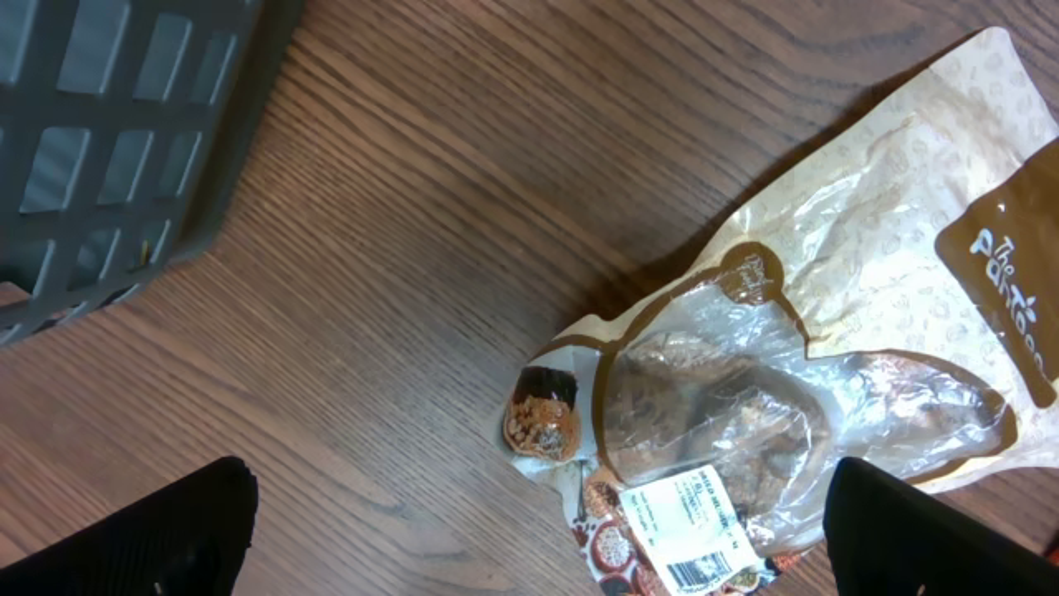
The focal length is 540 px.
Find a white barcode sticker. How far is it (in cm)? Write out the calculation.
Position in the image: (689, 532)
Endpoints: (645, 552), (731, 510)
Apparent span = √((731 - 645)² + (552 - 510)²) = 96 px
True span ≈ 3.8 cm
Depth = focal length · true span / apparent span = 540 · 3.8 / 96 = 21.4 cm
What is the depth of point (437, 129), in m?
0.23
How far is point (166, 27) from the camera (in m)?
0.16
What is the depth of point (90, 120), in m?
0.15
